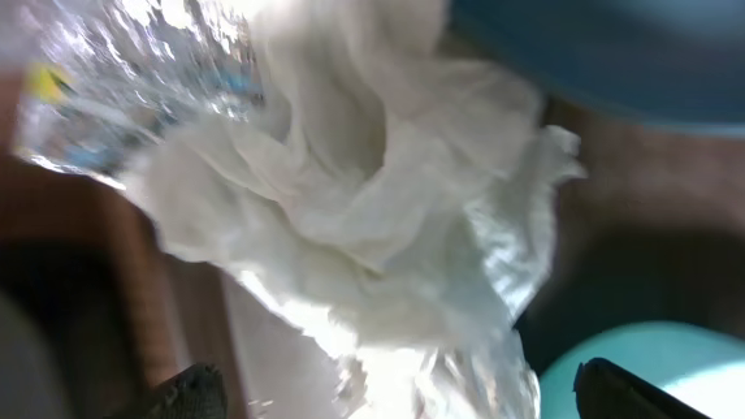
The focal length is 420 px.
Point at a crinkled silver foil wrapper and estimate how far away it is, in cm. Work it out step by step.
Location: (152, 57)
Opposite edges: (65, 93), (260, 93)
Span in the image = 260 - 65 = 195 px
Physical span: about 4.7 cm
Depth = focal length * physical span / span in the image = 420 * 4.7 / 195 = 10.1 cm
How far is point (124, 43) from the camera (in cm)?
9.9
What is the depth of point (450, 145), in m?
0.086
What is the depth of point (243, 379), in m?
0.150
